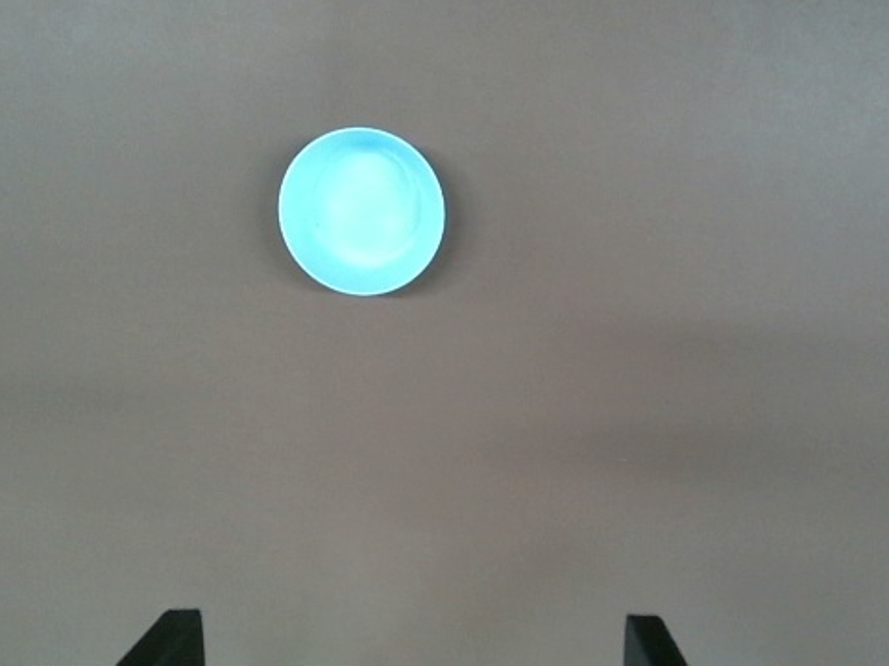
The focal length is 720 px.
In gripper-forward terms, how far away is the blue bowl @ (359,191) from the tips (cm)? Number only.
41.0
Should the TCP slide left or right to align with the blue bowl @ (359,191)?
left
